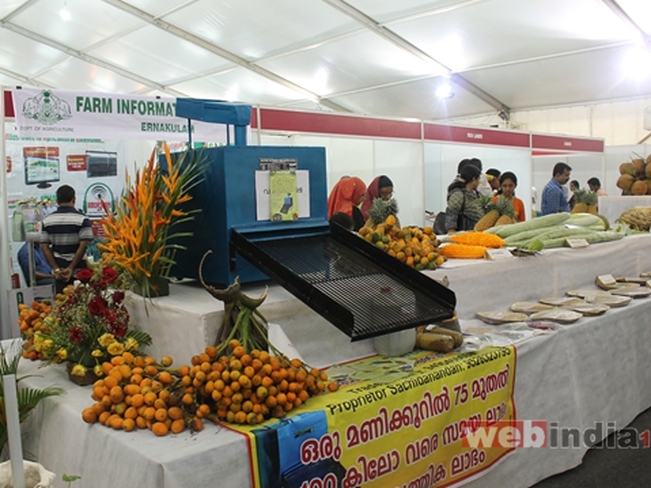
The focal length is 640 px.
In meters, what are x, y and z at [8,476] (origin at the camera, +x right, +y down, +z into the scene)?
(-0.72, 0.53, 1.42)

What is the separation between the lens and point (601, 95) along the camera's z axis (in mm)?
11856

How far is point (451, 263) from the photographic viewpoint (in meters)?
2.92

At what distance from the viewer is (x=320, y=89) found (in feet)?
41.1

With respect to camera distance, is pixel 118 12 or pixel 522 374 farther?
pixel 118 12

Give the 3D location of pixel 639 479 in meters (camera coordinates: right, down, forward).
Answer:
(1.26, 0.95, 2.61)

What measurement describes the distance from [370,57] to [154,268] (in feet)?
30.2

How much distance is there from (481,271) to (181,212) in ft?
4.98

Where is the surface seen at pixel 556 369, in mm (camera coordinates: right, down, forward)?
(934, 506, 2610)

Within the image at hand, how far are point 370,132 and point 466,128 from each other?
1.84 m

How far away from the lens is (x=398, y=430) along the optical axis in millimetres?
1871

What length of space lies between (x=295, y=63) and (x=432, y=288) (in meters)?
9.68

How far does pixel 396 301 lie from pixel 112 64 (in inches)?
454

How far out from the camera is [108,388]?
65.7 inches

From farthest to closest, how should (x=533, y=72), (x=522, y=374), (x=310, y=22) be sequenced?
(x=533, y=72) → (x=310, y=22) → (x=522, y=374)

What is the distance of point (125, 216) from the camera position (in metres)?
2.05

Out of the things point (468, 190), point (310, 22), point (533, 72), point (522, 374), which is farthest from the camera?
point (533, 72)

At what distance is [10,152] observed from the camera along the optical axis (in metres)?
6.11

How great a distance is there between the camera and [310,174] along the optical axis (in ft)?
7.58

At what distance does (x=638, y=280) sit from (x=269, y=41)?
7.90 metres

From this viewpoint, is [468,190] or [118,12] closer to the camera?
[468,190]

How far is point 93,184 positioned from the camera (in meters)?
6.56

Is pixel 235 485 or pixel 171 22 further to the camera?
pixel 171 22
